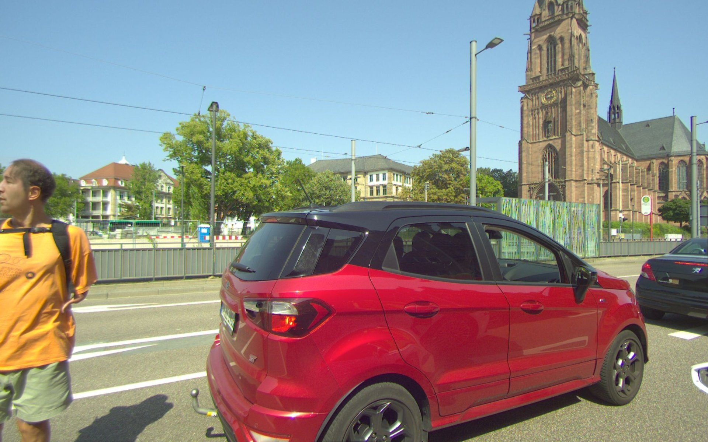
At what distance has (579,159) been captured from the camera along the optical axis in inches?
2893

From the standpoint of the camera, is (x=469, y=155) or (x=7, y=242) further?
(x=469, y=155)

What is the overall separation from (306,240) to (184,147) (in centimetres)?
6290

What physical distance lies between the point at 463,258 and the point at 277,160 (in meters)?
68.0

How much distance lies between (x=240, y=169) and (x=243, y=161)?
1834 millimetres

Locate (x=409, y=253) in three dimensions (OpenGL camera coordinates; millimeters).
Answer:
(488, -265, -3345)

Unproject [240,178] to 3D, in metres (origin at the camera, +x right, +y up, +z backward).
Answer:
(-18.72, 7.05, -58.68)

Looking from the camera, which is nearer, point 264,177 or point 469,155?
point 469,155

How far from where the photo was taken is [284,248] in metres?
1.94

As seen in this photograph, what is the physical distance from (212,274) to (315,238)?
8.79 m

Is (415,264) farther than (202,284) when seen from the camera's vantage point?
No

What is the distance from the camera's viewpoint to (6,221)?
1.67 meters

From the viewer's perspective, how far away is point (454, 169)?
256 ft

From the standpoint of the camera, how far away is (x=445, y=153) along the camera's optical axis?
7903 cm

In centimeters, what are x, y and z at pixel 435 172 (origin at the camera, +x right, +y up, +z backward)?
(1704, 1061, -7842)

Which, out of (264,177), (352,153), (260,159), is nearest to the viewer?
(352,153)

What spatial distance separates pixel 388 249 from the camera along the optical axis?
6.91ft

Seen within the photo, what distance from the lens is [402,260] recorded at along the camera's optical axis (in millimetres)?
3394

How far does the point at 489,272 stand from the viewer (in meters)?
3.54

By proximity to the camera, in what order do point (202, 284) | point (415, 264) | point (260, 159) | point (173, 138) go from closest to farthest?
1. point (415, 264)
2. point (202, 284)
3. point (173, 138)
4. point (260, 159)

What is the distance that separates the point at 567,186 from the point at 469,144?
70.2m

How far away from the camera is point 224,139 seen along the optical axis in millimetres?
58035

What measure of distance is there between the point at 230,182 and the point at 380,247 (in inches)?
2311
